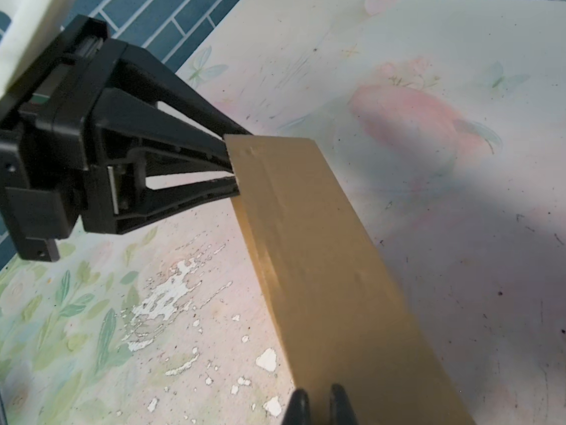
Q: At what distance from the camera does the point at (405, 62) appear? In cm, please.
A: Roughly 39.7 centimeters.
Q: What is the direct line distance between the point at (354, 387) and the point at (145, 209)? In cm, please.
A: roughly 12.6 centimeters
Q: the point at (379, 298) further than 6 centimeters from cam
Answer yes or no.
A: yes
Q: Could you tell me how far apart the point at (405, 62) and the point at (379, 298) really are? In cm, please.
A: It comes to 35.8 centimeters.
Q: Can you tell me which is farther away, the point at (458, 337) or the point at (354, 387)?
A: The point at (458, 337), it's more distant.
